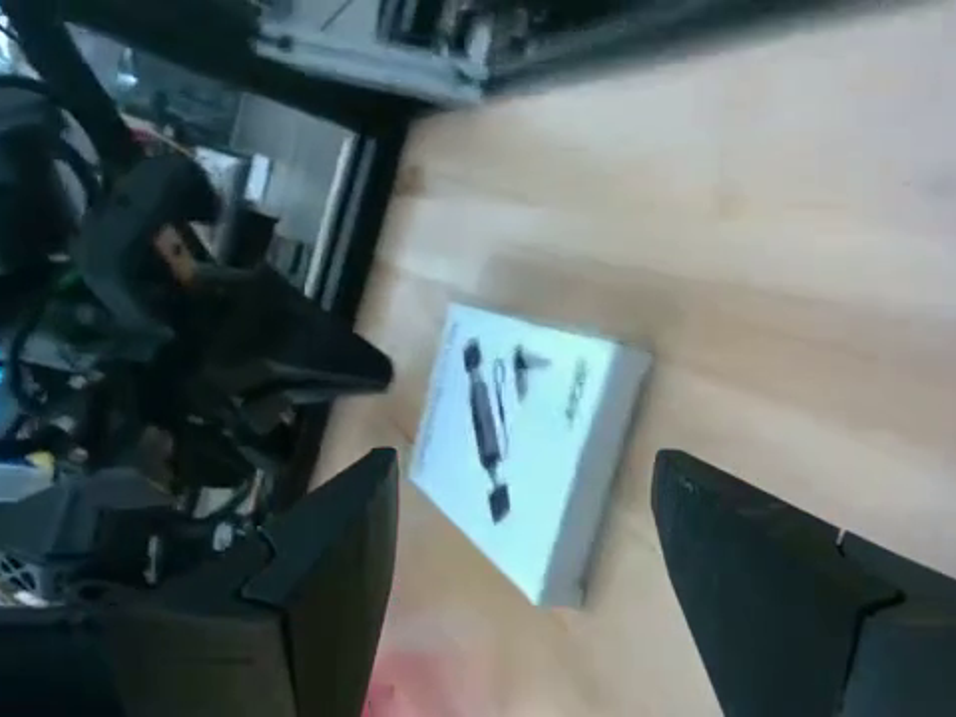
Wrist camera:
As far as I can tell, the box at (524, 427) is 21 centimeters from the camera.
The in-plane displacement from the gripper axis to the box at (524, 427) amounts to 1 centimeter right and 4 centimeters down.
